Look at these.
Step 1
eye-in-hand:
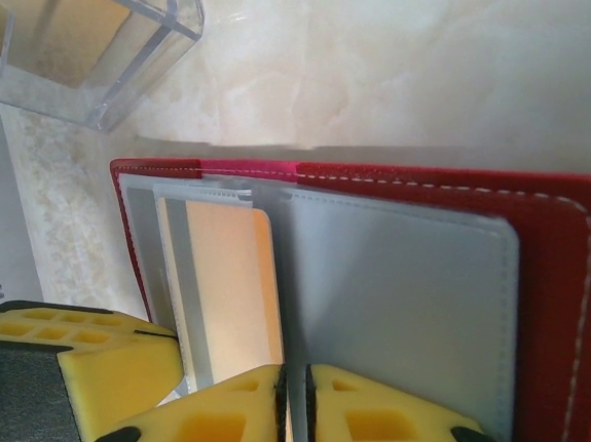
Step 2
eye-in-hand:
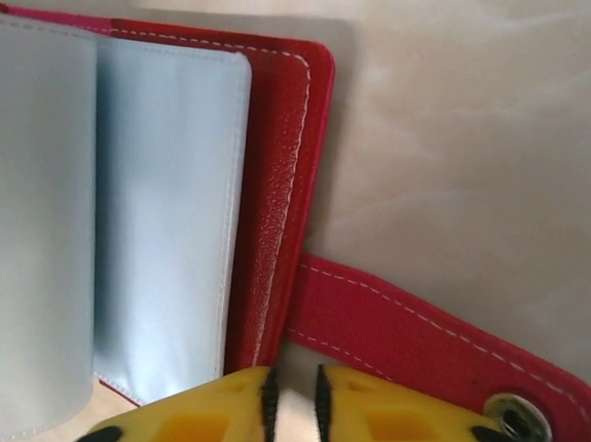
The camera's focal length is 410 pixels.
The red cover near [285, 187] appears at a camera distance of 3.2 inches.
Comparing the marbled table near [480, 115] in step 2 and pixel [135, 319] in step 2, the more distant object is pixel [135, 319] in step 2.
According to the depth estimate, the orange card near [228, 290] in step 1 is 4.3 inches from the camera.
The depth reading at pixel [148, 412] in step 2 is 2.7 inches.
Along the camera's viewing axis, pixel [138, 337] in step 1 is 5.4 inches out.
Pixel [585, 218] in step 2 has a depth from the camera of 2.6 inches.
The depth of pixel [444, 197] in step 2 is 2.9 inches.
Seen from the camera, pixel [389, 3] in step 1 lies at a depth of 2.7 inches.
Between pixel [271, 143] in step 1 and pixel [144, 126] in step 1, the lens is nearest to pixel [271, 143] in step 1.
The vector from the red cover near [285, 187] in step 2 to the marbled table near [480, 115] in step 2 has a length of 1.5 inches.
